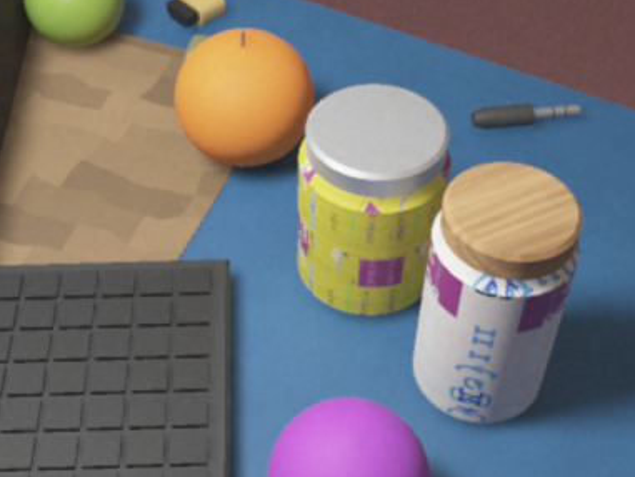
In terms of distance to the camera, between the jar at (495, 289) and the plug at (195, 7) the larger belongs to the plug.
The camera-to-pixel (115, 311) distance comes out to 498 millimeters.
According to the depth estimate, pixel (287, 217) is 568 millimeters from the camera.
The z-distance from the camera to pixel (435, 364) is 462 millimeters.
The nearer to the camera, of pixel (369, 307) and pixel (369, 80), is pixel (369, 307).
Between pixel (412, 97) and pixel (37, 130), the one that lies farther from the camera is pixel (37, 130).
